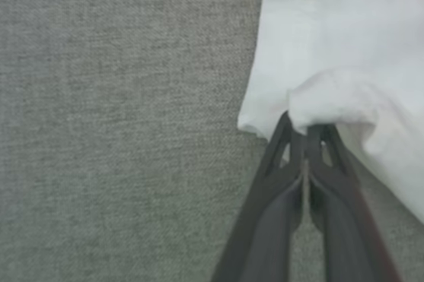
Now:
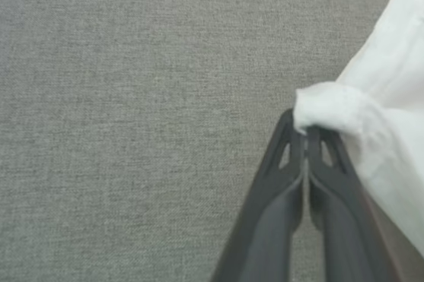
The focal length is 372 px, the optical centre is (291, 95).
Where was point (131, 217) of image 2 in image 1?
[104, 111]
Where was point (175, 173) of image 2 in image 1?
[159, 49]
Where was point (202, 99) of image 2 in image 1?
out of view
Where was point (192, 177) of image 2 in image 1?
[183, 54]
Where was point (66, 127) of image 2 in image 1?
out of view
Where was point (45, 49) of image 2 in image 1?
out of view
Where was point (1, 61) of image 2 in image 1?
out of view
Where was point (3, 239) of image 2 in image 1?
out of view
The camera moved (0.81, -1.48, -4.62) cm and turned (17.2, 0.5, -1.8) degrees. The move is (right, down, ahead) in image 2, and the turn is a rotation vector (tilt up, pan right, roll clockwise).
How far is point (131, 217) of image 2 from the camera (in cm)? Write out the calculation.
Same point in image 1: (104, 111)
Lens distortion: small
With the camera's turn undone = (104, 111) rotated by (-17.2, -0.5, 1.8) degrees = (87, 222)
Shift in x = 87 - 131 = -44 px
Pixels from centre = 87 - 291 = -204 px
Depth = (focal length × move right - pixels from centre × move ahead) / shift = (372 × 0.81 - (-204) × (-4.62)) / (-44) = (301.32 - 942.48) / (-44) = -641.16 / (-44) = 14.6 cm
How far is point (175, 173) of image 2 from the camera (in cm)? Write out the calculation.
Same point in image 1: (159, 49)
Lens distortion: small
With the camera's turn undone = (159, 49) rotated by (-17.2, -0.5, 1.8) degrees = (154, 157)
Shift in x = 154 - 175 = -21 px
Pixels from centre = 154 - 291 = -137 px
Depth = (focal length × move right - pixels from centre × move ahead) / shift = (372 × 0.81 - (-137) × (-4.62)) / (-21) = (301.32 - 632.94) / (-21) = -331.62 / (-21) = 15.8 cm
